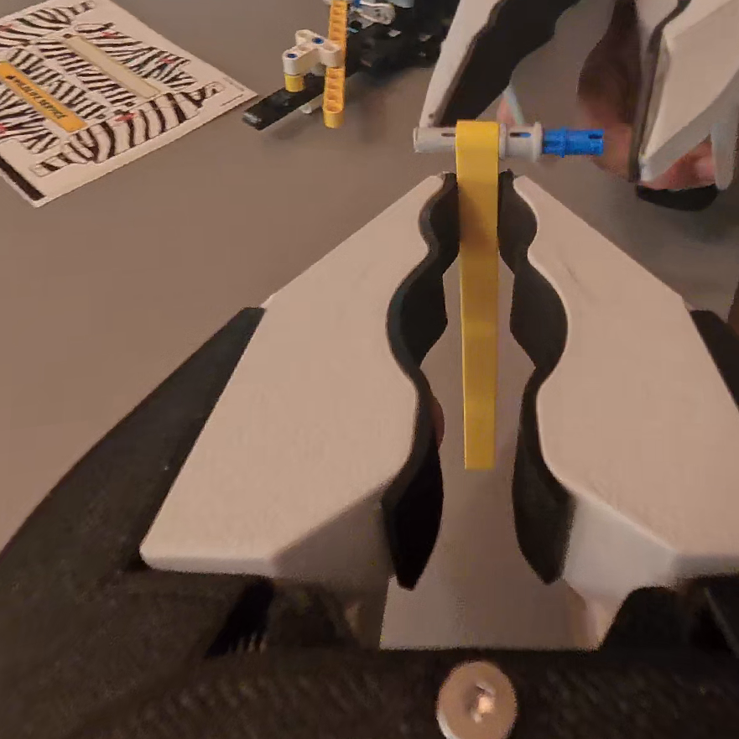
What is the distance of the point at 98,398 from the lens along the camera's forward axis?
231 millimetres

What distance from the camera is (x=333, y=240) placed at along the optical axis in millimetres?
264

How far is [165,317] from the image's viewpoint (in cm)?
24.7

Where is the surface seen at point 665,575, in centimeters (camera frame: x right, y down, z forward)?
(2.9, 1.9, 6.5)

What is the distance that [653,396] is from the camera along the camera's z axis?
79mm

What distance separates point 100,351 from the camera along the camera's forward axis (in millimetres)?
242

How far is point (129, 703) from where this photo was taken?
64 mm

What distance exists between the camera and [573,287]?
0.095 metres

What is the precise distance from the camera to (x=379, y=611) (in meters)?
0.182

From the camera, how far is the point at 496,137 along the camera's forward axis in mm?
118
